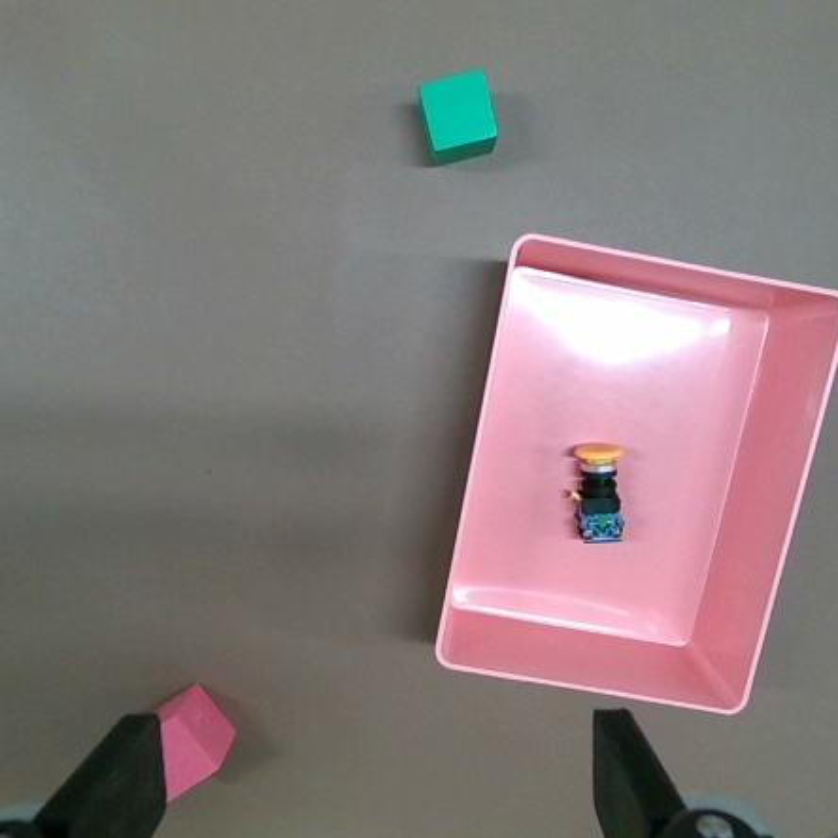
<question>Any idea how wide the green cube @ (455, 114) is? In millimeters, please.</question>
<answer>Roughly 52 millimeters.</answer>
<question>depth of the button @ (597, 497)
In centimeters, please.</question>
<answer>It's roughly 60.0 centimeters from the lens.</answer>
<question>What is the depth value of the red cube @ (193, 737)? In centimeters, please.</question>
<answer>60.3 centimeters from the camera.</answer>
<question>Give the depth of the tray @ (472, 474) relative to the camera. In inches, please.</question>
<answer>Maybe 22.7 inches.</answer>
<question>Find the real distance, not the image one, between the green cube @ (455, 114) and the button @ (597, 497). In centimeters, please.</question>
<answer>31.7 centimeters</answer>
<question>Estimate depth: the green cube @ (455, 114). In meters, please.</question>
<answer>Somewhere near 0.541 meters.</answer>
